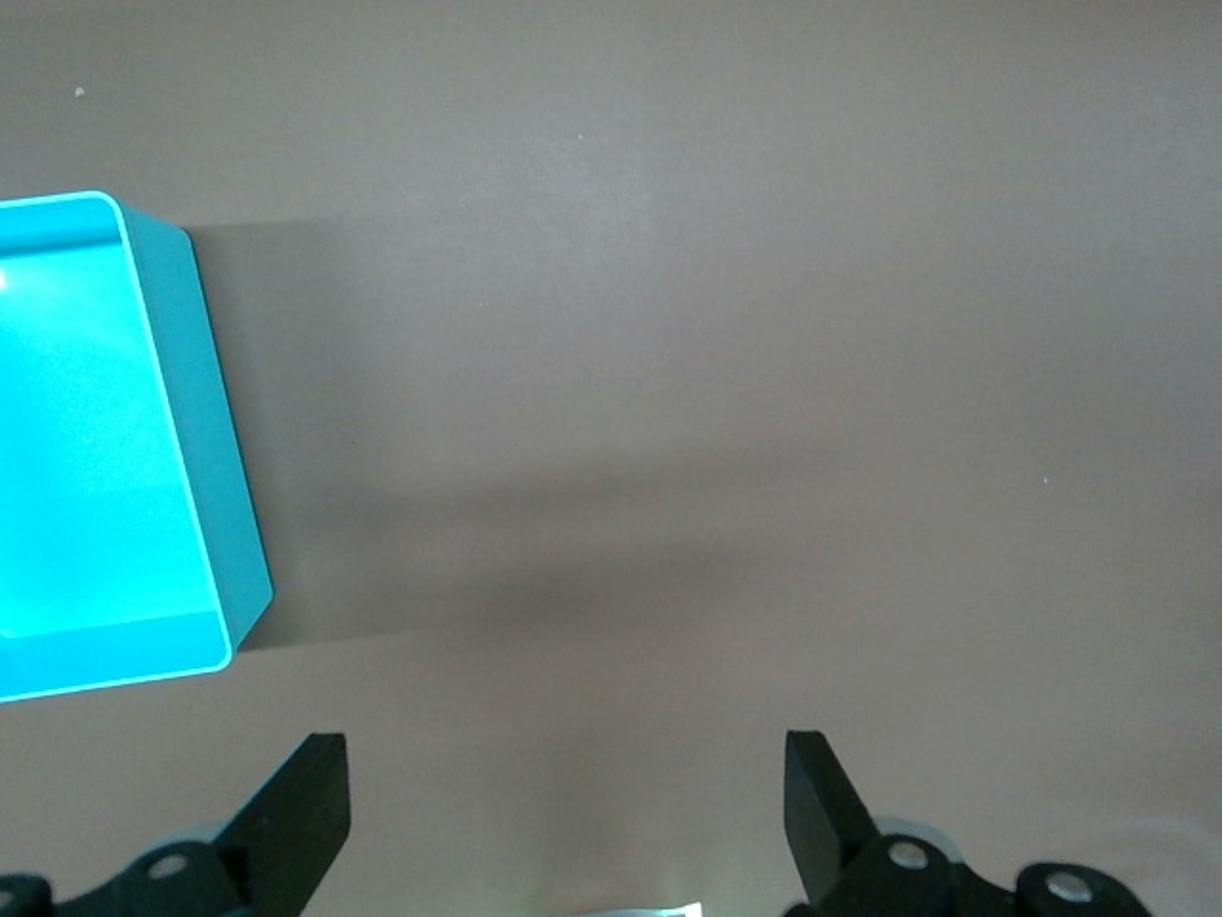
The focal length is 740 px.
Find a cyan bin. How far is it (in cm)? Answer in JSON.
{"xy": [134, 568], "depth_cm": 58.7}
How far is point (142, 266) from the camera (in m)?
0.455
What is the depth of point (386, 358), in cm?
56.2
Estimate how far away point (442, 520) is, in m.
0.596
